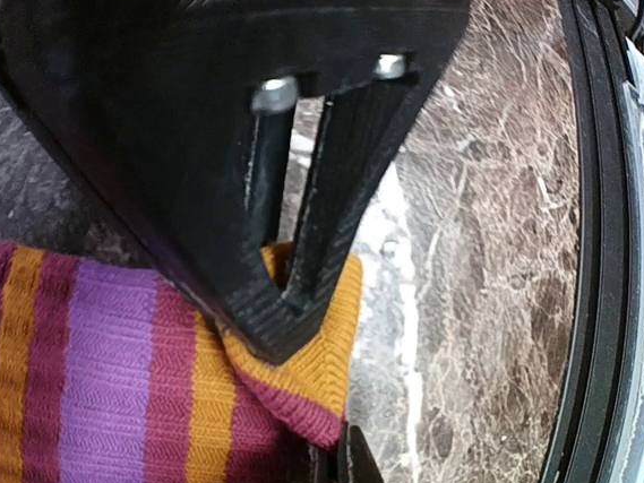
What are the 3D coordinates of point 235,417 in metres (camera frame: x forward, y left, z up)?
(0.089, 0.021, -0.044)

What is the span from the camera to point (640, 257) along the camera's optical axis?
15.9cm

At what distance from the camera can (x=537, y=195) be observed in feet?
0.468

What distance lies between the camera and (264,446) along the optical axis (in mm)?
89

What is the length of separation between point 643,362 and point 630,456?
0.160 feet

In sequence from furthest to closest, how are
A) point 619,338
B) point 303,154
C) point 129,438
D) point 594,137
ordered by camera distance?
point 594,137, point 619,338, point 303,154, point 129,438

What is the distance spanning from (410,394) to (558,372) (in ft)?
0.232

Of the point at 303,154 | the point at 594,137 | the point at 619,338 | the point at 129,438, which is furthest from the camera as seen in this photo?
the point at 594,137

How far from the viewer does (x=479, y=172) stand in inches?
5.31

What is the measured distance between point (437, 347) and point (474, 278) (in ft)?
0.090

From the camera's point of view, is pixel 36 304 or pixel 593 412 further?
pixel 593 412

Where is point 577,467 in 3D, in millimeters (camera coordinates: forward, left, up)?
(126, -113, -100)

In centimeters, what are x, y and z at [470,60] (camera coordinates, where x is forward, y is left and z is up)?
(14.7, -6.4, 7.8)

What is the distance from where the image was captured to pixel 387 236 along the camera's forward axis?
0.119m

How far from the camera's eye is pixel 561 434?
4.95 inches

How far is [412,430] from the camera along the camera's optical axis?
10.9 cm

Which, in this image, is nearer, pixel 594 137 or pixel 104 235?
pixel 104 235

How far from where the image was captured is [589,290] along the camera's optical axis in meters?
0.143

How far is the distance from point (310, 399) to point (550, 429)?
4.31 inches

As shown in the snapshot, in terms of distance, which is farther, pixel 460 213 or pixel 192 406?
pixel 460 213

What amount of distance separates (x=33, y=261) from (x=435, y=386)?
122mm

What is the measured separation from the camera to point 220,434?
0.283 ft

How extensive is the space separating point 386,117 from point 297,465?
67 millimetres
